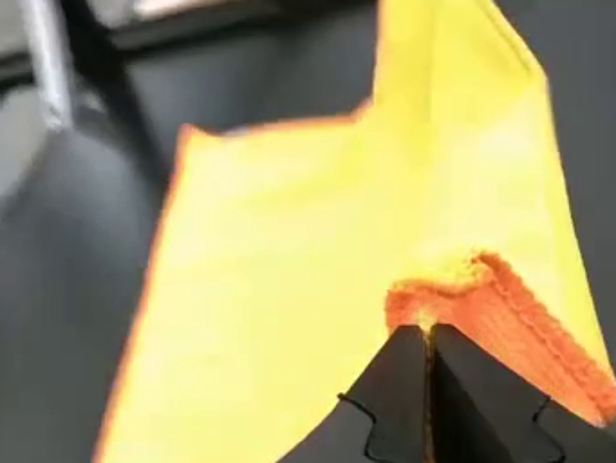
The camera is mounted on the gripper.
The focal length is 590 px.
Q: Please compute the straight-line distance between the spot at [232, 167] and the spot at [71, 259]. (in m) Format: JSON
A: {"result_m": 0.124}
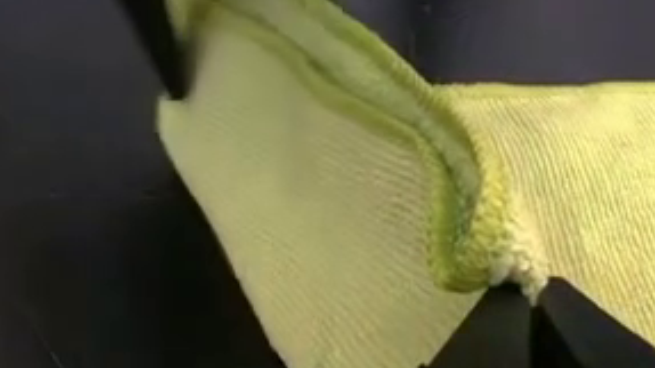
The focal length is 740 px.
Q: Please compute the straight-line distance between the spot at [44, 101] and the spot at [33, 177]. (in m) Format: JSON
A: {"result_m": 0.027}
